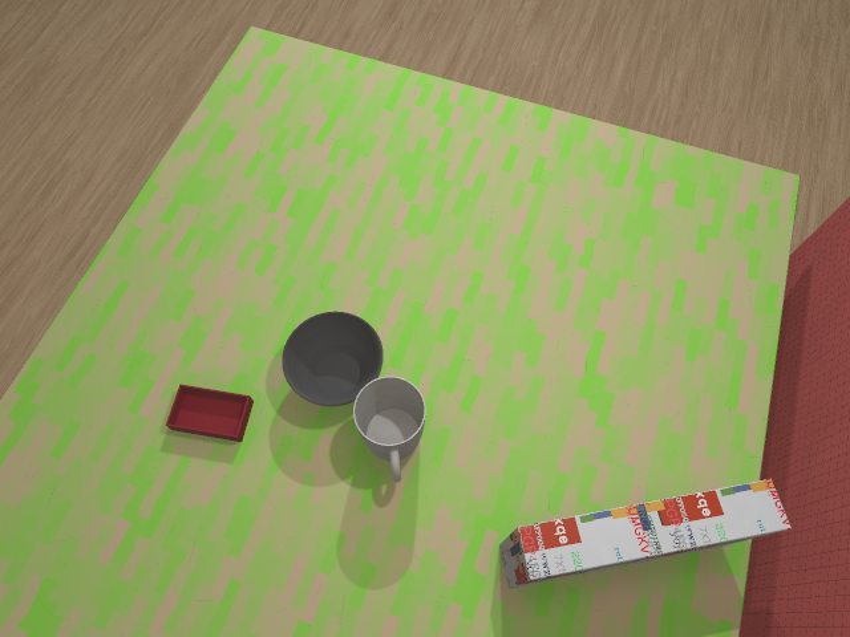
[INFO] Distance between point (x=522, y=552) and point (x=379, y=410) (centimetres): 26.8 centimeters
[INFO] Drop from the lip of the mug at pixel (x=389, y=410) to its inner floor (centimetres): 9.7 centimeters
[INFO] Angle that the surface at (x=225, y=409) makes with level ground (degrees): 0°
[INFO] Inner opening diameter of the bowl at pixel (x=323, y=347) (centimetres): 11.5 centimeters
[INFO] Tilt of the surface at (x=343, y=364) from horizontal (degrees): 0°
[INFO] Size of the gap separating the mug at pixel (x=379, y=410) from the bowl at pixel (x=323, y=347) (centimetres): 0.6 centimeters
